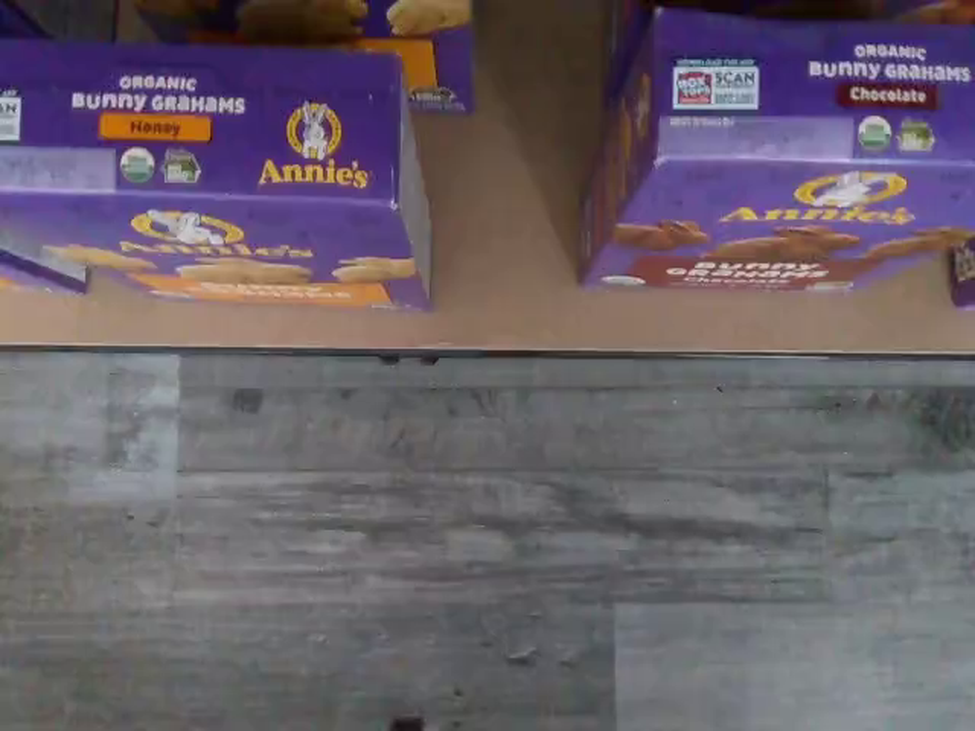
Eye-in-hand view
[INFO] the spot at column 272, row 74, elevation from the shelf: 7.9 inches
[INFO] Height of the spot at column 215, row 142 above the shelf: 7.9 inches
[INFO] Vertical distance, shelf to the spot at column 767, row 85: 8.0 inches
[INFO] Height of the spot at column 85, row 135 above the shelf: 7.9 inches
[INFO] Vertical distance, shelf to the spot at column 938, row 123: 8.0 inches
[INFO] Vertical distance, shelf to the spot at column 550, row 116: 0.0 inches
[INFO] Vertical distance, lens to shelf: 18.2 inches
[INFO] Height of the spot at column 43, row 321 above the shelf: 0.0 inches
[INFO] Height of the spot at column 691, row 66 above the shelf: 8.0 inches
